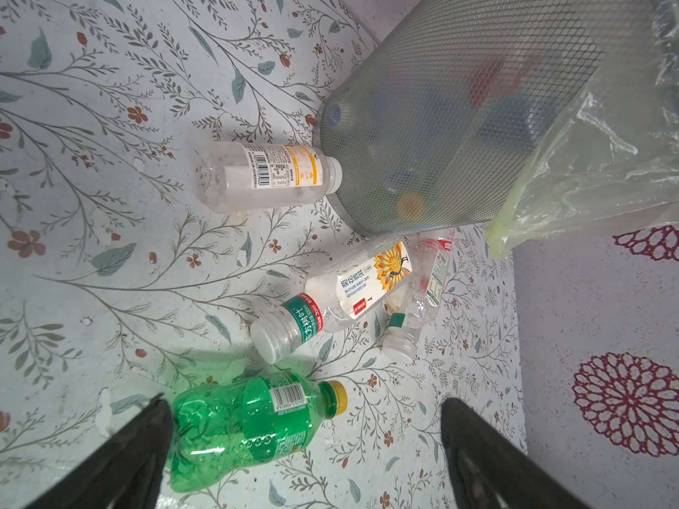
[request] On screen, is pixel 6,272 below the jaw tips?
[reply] No.
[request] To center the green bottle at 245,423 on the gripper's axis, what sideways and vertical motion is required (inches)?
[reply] Left by 1.8 inches, down by 4.3 inches.
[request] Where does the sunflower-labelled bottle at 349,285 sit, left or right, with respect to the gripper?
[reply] Right.
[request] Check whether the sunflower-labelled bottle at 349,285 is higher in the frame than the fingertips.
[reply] Yes.
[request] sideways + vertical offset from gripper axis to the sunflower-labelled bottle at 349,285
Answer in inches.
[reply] Right by 1.6 inches, down by 2.7 inches.
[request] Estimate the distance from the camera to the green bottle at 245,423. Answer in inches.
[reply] Roughly 8.2 inches.
